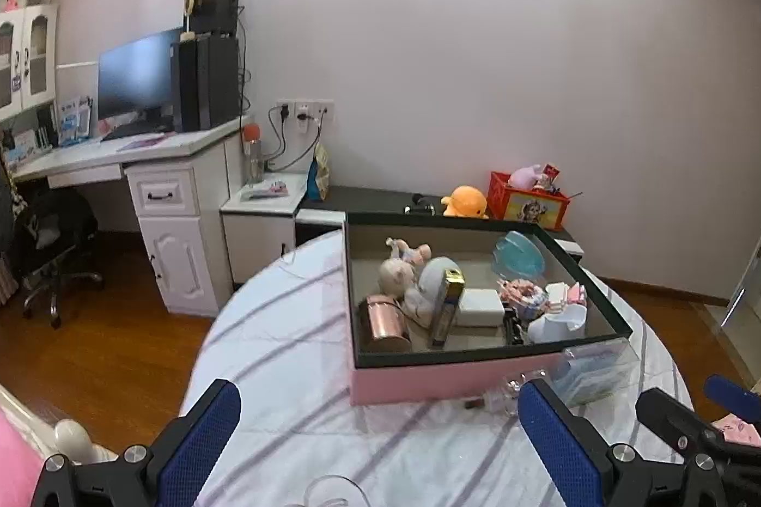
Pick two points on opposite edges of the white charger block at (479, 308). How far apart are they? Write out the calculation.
Physical size ≈ 4.1 cm
Opposite edges: (479, 288), (479, 327)
Apparent size = 327 - 288 = 39 px
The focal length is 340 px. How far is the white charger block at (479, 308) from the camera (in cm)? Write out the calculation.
Depth = focal length · physical size / apparent size = 340 · 4.1 / 39 = 35.7 cm
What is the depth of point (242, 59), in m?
1.130
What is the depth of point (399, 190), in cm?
149.8
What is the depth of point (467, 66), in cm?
115.4
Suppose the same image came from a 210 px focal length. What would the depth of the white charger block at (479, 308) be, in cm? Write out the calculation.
Depth = focal length · physical size / apparent size = 210 · 4.1 / 39 = 22.1 cm
